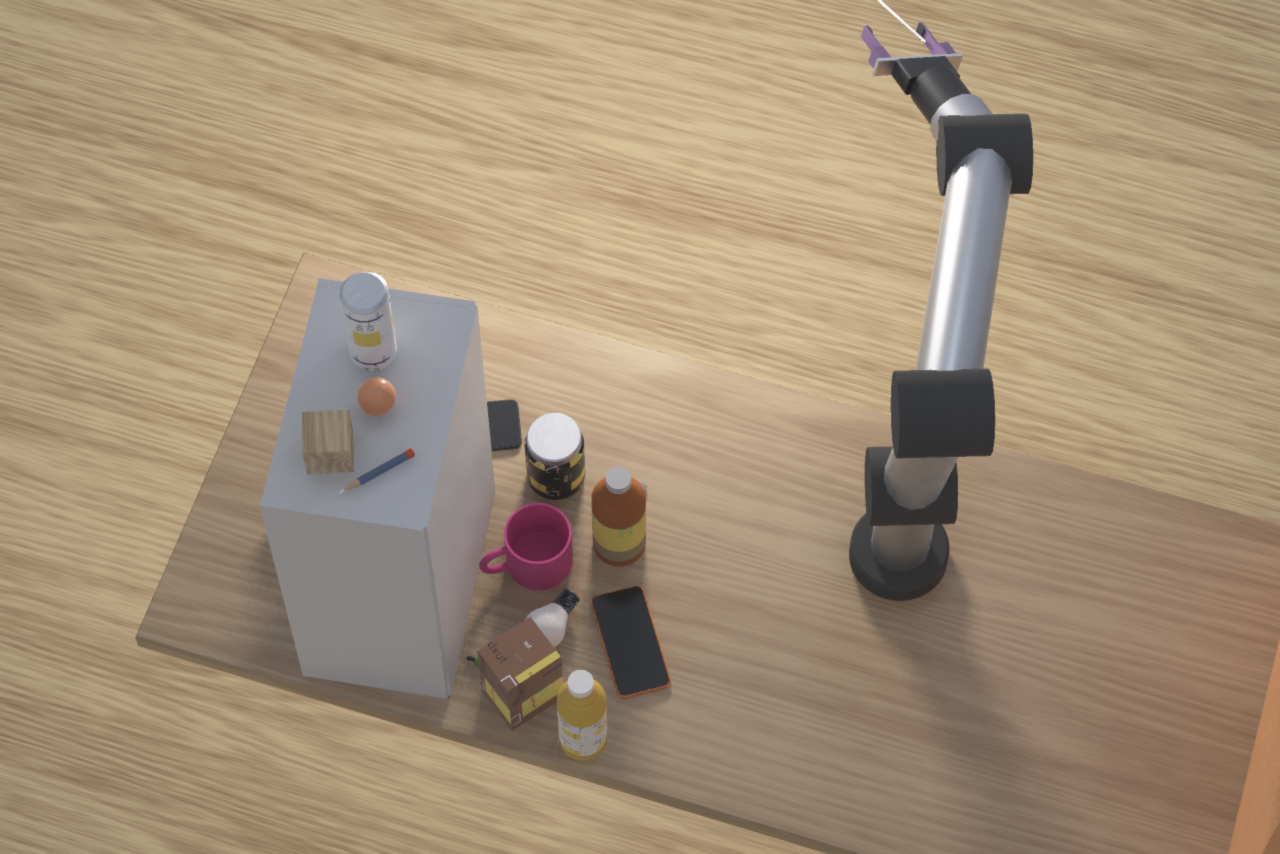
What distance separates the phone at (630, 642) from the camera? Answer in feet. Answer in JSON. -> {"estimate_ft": 11.9}
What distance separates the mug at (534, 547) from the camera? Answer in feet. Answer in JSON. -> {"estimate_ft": 12.1}
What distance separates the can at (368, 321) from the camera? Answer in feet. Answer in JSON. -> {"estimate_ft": 10.5}
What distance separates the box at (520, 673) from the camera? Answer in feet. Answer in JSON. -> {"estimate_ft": 11.5}
